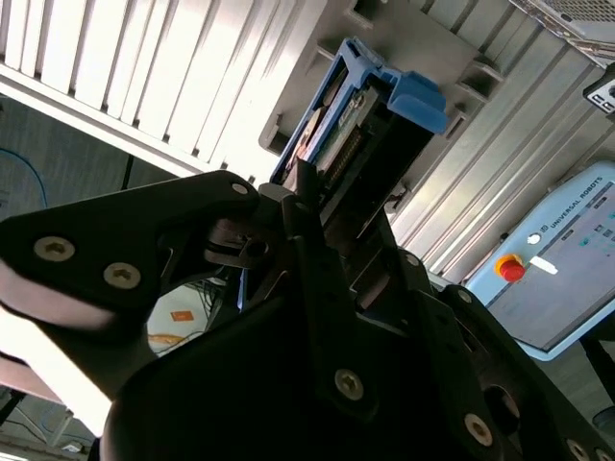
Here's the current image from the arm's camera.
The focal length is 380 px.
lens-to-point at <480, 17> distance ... 399 millimeters
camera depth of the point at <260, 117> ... 462 millimeters
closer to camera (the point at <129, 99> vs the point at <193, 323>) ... the point at <129, 99>
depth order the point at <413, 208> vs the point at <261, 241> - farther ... the point at <413, 208>
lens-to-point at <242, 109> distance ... 458 millimeters
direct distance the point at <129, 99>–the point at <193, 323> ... 1297 millimeters
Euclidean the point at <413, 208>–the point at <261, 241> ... 440 millimeters
